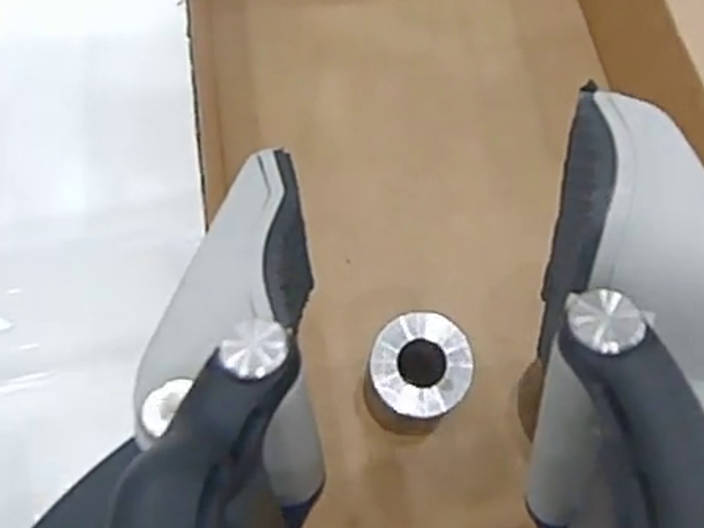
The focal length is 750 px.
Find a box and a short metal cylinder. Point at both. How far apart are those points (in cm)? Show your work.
Box: pixel (400, 14), depth ≈ 39.9 cm
Short metal cylinder: pixel (421, 356), depth ≈ 29.5 cm
Offset in the image plane ≈ 15.4 cm
Depth offset = 39.9 - 29.5 = 10.4 cm
Distance = √(offset in the image plane² + depth offset²) = √(15.4² + 10.4²) = 18.6 cm
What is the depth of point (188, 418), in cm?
8.0
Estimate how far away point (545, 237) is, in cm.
35.3
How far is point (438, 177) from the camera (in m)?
0.36
